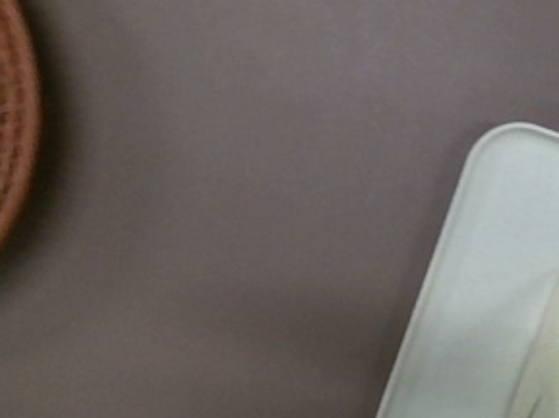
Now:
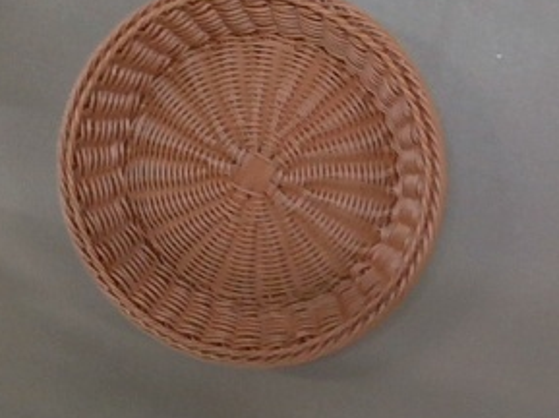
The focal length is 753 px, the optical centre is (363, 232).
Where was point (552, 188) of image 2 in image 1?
[208, 132]
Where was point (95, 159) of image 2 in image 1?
out of view
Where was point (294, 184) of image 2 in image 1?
out of view
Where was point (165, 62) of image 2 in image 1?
out of view
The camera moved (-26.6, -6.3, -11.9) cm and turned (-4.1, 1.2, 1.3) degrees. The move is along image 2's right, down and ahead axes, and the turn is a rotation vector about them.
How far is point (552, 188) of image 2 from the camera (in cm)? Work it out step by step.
Same point in image 1: (208, 132)
Lens distortion: small
Corrected for the turn = (208, 132) rotated by (4.1, -1.2, -1.3) degrees = (187, 80)
Disparity in x = 187 − 552 = -365 px
Pixels from centre = 187 − 363 = -176 px
Depth = (focal length × move right − pixels from centre × move ahead) ÷ disparity = (753 × (-26.6) − (-176) × (-11.9)) ÷ (-365) = (-20029.8 − 2094.4) ÷ (-365) = -22124.2 ÷ (-365) = 60.6 cm
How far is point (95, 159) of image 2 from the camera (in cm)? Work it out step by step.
Same point in image 1: out of view, so can't triangulate
Depth ≈ 58.1 cm
